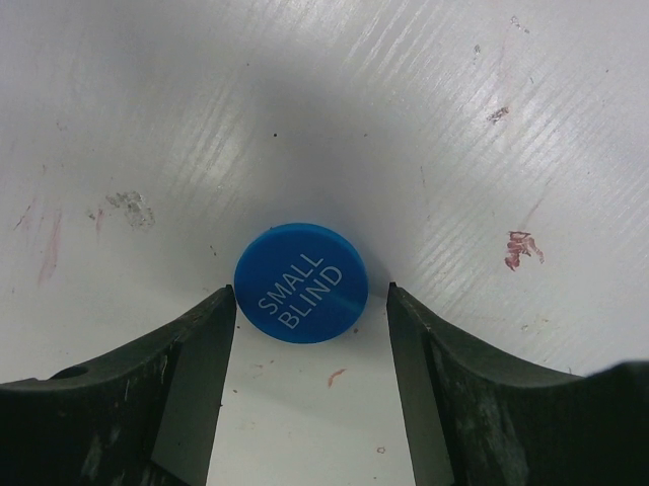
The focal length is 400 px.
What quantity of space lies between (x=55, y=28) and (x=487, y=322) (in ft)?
0.586

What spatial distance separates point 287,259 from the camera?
14.4 cm

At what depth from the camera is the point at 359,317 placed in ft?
0.521

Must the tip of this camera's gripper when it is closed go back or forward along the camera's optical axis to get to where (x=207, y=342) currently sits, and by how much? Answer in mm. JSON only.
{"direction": "back", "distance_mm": 36}

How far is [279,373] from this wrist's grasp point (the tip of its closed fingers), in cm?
4.5

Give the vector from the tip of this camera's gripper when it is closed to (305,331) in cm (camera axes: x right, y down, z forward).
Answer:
(-0.2, 1.4, 0.7)

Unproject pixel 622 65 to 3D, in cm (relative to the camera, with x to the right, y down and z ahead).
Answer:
(8.8, -5.4, 11.8)

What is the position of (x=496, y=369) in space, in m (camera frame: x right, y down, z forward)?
(0.032, 0.023, 0.075)

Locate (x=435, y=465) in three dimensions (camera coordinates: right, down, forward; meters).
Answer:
(0.024, 0.049, 0.087)

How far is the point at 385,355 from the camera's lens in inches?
6.56

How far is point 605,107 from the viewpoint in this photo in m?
0.123

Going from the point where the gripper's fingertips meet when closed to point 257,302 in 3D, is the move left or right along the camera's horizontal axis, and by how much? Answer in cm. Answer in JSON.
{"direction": "left", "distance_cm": 2.1}

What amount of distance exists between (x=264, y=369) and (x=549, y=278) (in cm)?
12.0

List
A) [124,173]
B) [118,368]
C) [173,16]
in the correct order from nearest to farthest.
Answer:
[118,368]
[173,16]
[124,173]

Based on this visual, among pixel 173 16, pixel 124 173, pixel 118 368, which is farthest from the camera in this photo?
pixel 124 173

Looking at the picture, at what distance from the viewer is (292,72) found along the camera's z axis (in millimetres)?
121

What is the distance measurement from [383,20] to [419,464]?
0.405 feet

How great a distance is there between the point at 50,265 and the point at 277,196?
0.095 m

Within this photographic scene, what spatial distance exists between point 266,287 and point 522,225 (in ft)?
0.312

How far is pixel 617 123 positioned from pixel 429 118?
0.059 meters

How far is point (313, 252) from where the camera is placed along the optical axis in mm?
142

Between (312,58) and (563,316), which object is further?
(563,316)

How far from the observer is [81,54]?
121 millimetres

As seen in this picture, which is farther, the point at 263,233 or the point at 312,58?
the point at 263,233

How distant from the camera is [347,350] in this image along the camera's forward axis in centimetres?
16.6

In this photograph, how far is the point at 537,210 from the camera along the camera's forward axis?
0.138m

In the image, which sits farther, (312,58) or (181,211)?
(181,211)
